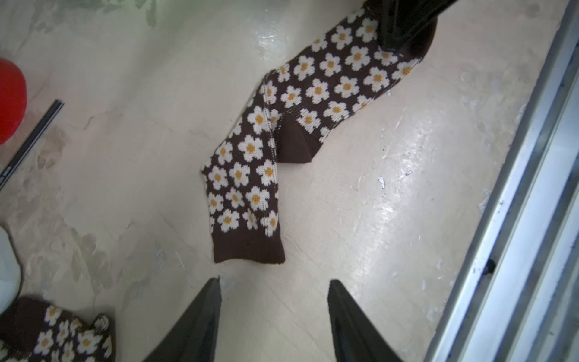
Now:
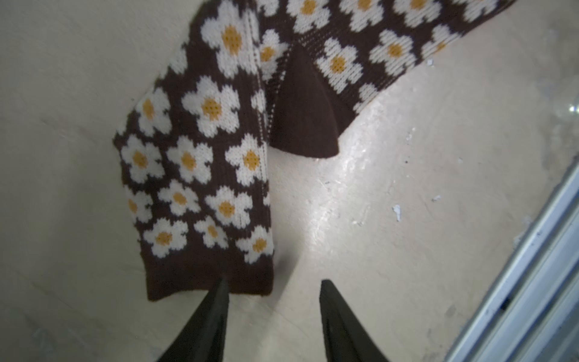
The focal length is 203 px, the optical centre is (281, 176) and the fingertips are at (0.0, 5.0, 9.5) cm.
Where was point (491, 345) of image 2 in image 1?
[487, 306]
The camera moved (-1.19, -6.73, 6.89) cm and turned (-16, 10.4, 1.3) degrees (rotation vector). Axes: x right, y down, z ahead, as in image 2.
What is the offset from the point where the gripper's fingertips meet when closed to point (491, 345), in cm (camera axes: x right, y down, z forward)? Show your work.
In image 1: (487, 306)
Lens distortion: small
Corrected for the turn = (487, 306) rotated by (16, -10.4, -1.3) degrees = (408, 222)
Disparity in y = 222 - 345 = -123 px
Pixels from centre = 222 - 176 = 46 px
Depth = (focal length * move down - pixels from centre * move ahead) / disparity = (203 * (-6.73) - 46 * 6.89) / (-123) = (-1366.19 - 316.94) / (-123) = -1683.13 / (-123) = 13.7 cm
Right of the camera ~ 14.3 cm
Down from the camera ~ 10.7 cm
Offset = (right, down, depth) - fingertips = (14.3, 10.7, 13.7) - (0.0, 5.0, 9.5) = (14.3, 5.7, 4.2) cm
Would the fingertips close on that exact spot? no
